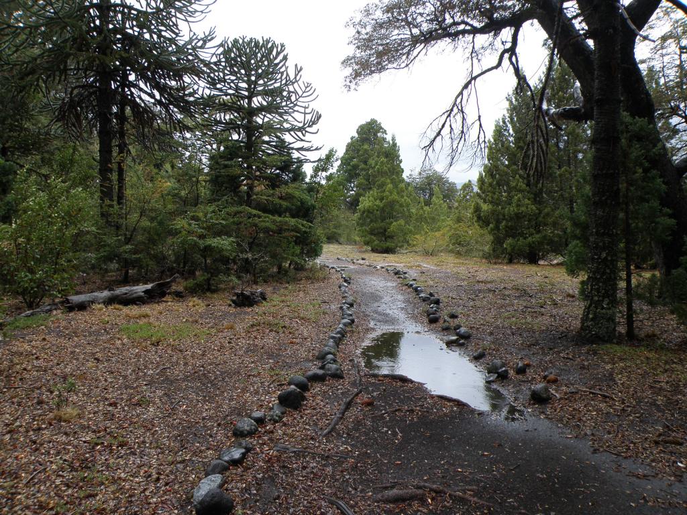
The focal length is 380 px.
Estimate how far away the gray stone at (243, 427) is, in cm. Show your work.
Endpoints: (233, 427), (258, 427)
Real size ≈ 21.3 cm
Apparent size = 258 − 233 = 25 px
Depth = focal length × real size ÷ apparent size = 380 × 21.3 ÷ 25 = 323.8 cm
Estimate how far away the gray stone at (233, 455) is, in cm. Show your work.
Endpoints: (219, 456), (246, 456)
Real size ≈ 19.8 cm
Apparent size = 246 − 219 = 27 px
Depth = focal length × real size ÷ apparent size = 380 × 19.8 ÷ 27 = 278.7 cm
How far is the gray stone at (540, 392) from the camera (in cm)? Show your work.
Endpoints: (529, 394), (552, 394)
Real size ≈ 23.2 cm
Apparent size = 552 − 529 = 23 px
Depth = focal length × real size ÷ apparent size = 380 × 23.2 ÷ 23 = 383.3 cm
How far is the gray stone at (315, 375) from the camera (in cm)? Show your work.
Endpoints: (304, 376), (327, 375)
Real size ≈ 27.5 cm
Apparent size = √((327 − 304)² + (376 − 375)²) = 23 px
Depth = focal length × real size ÷ apparent size = 380 × 27.5 ÷ 23 = 454.3 cm
